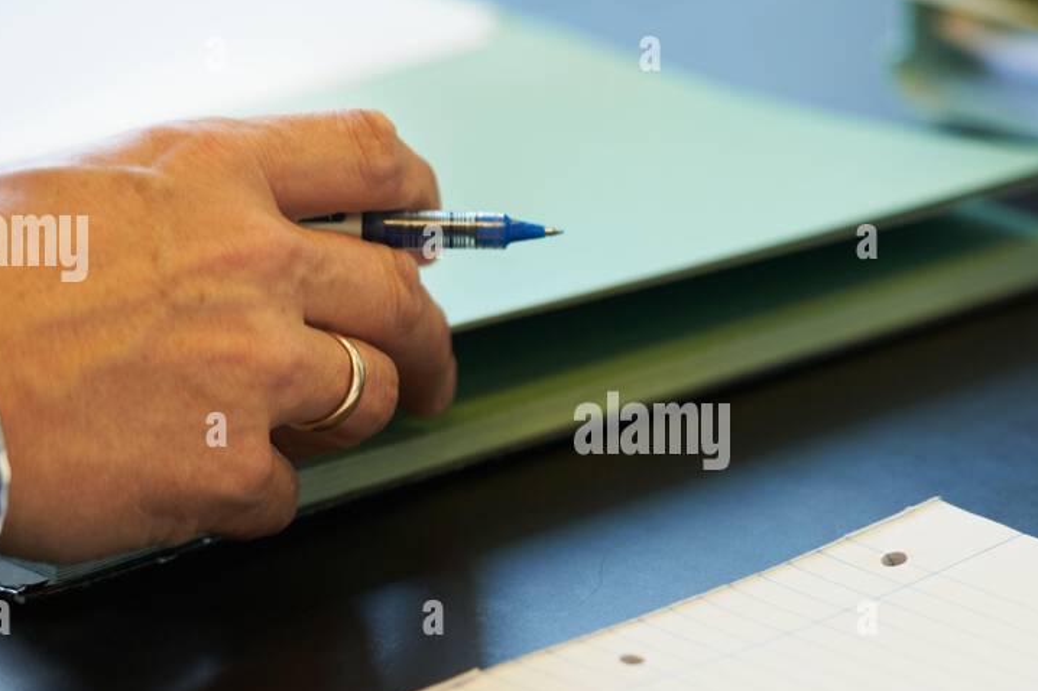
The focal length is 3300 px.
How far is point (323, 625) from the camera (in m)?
0.69
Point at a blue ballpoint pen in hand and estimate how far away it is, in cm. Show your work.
Pixel: (432, 229)
Opposite edges: (301, 224), (558, 233)
Size in pixels = sqrt((558 - 301)^2 + (233 - 224)^2) = 257 px
True size: about 5.8 cm
Depth = focal length * true size / size in pixels = 3300 * 5.8 / 257 = 74.5 cm
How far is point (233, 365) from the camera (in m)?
0.70
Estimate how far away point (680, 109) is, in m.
0.91
